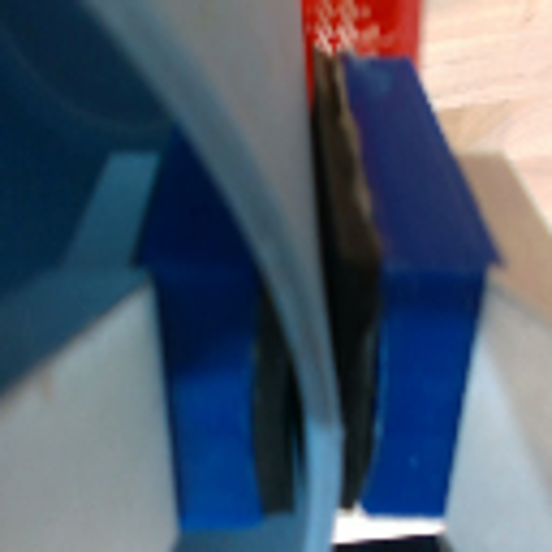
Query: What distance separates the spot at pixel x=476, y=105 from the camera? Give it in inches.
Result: Close to 13.2 inches.
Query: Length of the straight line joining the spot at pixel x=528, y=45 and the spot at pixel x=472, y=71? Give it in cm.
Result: Roughly 3.2 centimetres.
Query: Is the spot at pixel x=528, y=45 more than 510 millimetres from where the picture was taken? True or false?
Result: False
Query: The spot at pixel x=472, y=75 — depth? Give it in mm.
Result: Estimated at 324 millimetres.
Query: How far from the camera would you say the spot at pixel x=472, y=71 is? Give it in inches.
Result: It's about 12.7 inches away.
